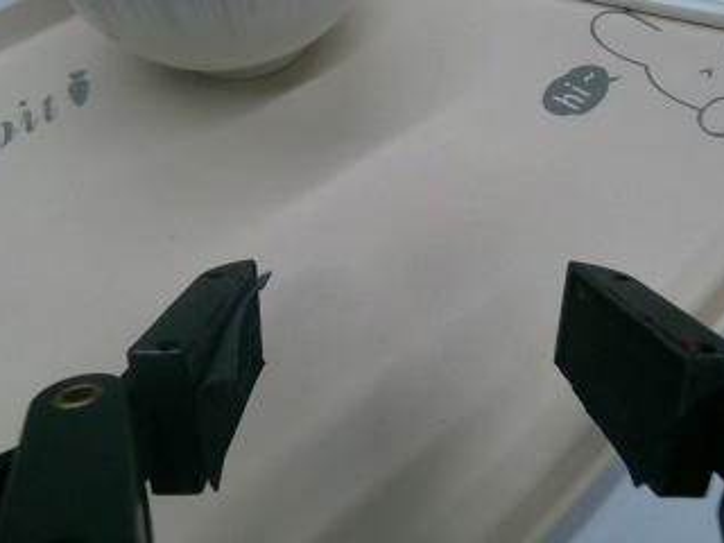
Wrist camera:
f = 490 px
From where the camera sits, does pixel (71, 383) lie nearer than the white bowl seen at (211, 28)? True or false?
True

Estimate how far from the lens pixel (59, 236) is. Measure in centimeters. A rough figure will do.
Around 16 cm

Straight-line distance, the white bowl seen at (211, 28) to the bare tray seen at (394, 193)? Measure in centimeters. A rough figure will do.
Around 7 cm

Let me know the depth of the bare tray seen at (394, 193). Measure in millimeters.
Around 165 mm

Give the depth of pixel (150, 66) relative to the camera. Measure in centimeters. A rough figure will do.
Around 20 cm

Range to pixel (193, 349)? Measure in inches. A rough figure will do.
Around 3 in

